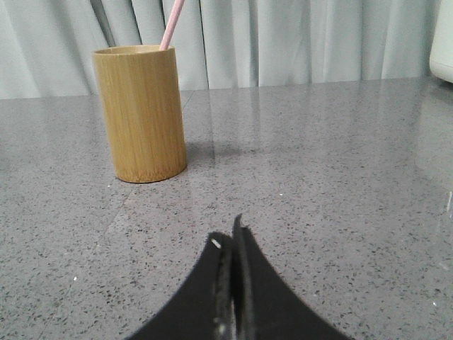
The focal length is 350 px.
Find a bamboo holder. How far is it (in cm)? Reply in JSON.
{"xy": [137, 76], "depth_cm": 32.0}
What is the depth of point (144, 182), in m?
0.364
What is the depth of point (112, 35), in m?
0.720
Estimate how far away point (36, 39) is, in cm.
73.2
